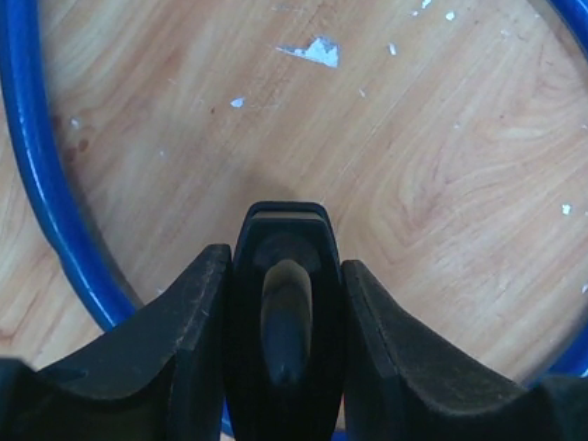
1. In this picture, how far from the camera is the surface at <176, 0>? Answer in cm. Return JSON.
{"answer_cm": 17.2}
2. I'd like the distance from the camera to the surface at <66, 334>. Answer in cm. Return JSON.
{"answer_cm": 20.7}
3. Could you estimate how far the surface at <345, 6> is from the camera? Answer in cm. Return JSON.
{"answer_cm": 16.9}
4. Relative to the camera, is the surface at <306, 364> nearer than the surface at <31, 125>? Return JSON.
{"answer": true}
